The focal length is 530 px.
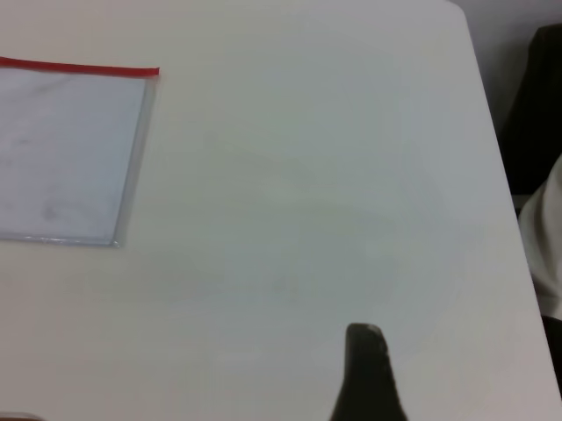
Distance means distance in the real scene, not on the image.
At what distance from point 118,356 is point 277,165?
25.4 centimetres

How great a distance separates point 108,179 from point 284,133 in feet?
0.648

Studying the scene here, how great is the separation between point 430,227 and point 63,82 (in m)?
0.444

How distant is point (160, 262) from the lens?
512 millimetres

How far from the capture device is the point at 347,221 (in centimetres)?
55.1

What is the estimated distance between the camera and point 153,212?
0.541 metres

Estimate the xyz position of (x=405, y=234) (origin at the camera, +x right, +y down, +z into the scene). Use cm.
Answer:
(13.2, 2.0, 54.8)

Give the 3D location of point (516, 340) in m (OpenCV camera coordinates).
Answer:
(0.221, 0.116, 0.496)

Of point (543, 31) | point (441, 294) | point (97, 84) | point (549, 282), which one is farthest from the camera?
point (543, 31)

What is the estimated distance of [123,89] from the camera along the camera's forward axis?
2.047 ft

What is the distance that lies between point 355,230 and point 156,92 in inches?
11.14

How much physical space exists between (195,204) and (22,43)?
0.315 meters

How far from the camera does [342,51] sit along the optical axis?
68.5cm

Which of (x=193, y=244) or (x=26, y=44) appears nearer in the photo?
(x=193, y=244)

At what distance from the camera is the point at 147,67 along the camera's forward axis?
0.645 metres

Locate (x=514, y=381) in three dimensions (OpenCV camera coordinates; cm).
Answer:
(21.0, 14.7, 47.5)

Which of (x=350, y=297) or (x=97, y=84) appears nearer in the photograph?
(x=350, y=297)

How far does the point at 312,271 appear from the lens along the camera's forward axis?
518 millimetres

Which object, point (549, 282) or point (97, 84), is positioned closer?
point (97, 84)

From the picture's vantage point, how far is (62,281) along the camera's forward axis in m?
0.496

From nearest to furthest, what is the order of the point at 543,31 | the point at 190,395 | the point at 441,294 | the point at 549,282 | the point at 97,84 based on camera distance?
the point at 190,395 < the point at 441,294 < the point at 97,84 < the point at 549,282 < the point at 543,31

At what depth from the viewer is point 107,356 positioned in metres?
0.463

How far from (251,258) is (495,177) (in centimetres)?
28.9
